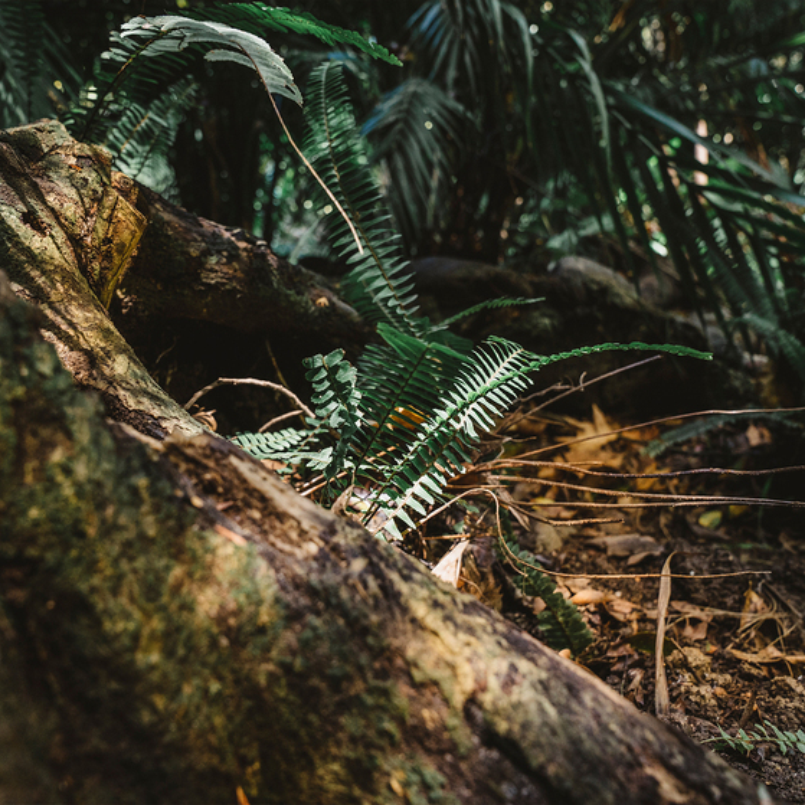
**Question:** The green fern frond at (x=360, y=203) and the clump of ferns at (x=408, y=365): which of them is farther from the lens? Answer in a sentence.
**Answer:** Of the green fern frond at (x=360, y=203) and the clump of ferns at (x=408, y=365), the more remote from the camera is the green fern frond.

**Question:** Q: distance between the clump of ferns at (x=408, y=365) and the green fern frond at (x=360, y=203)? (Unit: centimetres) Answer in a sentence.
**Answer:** The straight-line distance between the clump of ferns at (x=408, y=365) and the green fern frond at (x=360, y=203) is 28.4 centimeters.

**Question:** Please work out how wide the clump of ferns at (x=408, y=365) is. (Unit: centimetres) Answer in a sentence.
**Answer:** The clump of ferns at (x=408, y=365) is roughly 44.9 centimeters across.

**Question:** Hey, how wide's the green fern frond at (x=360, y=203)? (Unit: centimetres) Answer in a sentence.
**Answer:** The width across the green fern frond at (x=360, y=203) works out to 6.6 centimeters.

